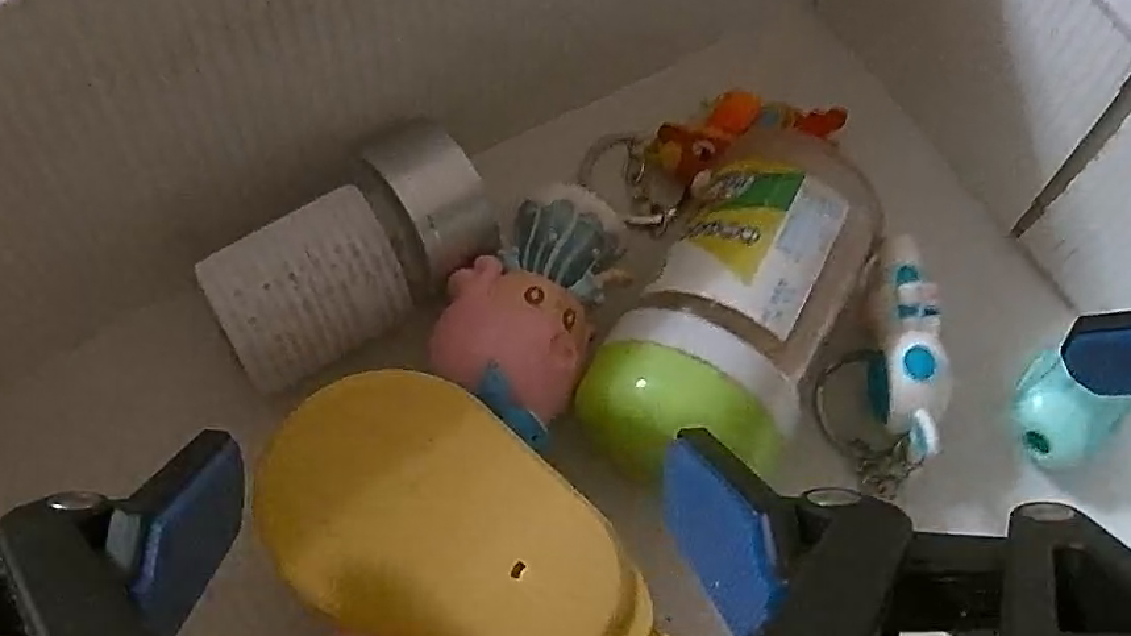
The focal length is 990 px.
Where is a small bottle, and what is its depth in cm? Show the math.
Position in the image: (777, 236)
Opposite edges: (663, 268), (817, 358)
Size in the image = √((817 − 663)² + (358 − 268)²) = 178 px
Real size ≈ 3.8 cm
Distance = focal length × real size ÷ size in the image = 990 × 3.8 ÷ 178 = 21.1 cm
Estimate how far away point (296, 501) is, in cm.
17.8
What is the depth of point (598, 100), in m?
0.271
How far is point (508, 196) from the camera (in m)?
0.256
